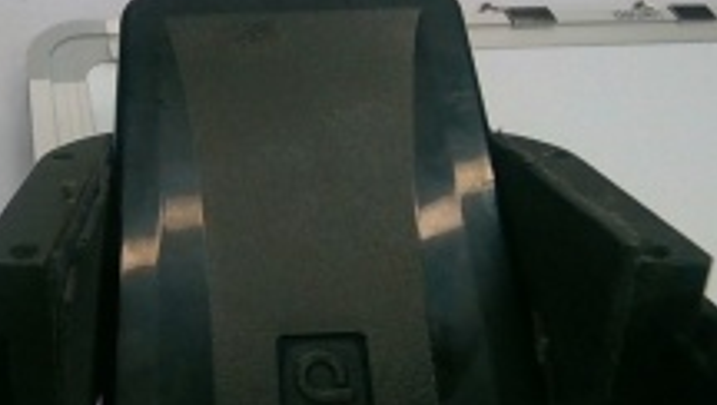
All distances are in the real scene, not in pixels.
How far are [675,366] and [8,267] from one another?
6.4 cm

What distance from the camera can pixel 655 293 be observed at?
0.243 feet

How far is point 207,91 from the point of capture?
0.311 feet

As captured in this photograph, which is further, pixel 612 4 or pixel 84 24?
pixel 612 4

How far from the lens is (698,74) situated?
0.289 meters

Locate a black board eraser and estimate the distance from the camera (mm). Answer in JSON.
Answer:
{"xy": [303, 214], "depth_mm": 87}

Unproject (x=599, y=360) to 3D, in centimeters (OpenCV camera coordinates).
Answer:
(2.4, 1.6, 7.9)

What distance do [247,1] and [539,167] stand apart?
0.047m

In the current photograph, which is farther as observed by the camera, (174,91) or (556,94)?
(556,94)

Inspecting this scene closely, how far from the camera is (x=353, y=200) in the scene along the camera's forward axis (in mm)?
89

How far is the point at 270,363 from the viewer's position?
0.254 ft

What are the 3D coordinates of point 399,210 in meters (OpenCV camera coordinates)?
(0.005, 0.001, 0.090)

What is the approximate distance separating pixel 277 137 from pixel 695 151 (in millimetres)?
211

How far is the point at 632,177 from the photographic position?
24.7 cm

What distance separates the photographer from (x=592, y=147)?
250 mm

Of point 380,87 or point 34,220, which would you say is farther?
point 380,87

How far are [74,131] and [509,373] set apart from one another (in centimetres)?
14.5

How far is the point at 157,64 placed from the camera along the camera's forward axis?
0.314 feet
